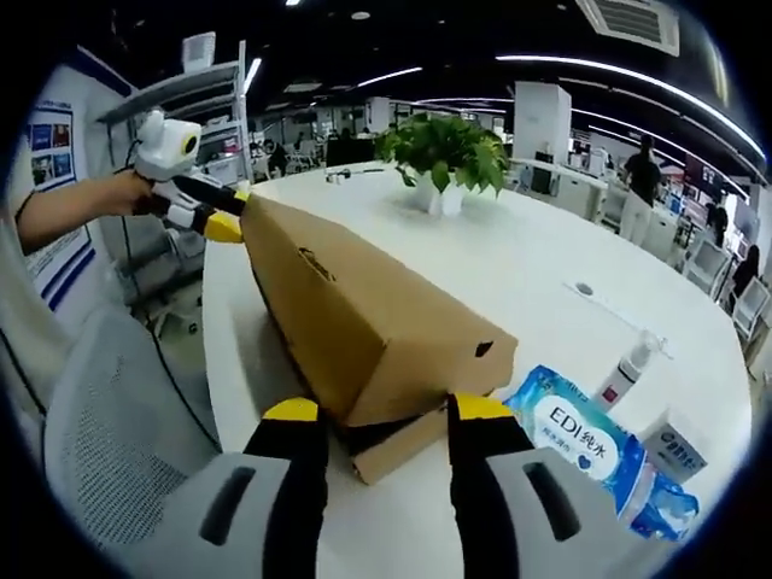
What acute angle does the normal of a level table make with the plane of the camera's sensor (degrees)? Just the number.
36
